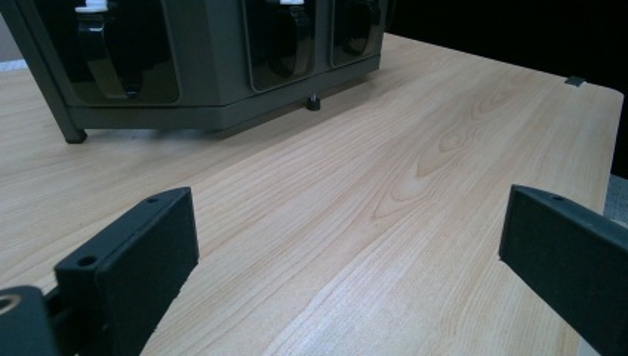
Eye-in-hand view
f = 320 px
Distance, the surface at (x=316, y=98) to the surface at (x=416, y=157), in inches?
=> about 5.7in
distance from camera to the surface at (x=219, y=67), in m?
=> about 0.266m
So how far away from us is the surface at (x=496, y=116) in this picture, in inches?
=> about 17.1in
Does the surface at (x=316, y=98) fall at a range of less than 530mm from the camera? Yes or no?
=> yes
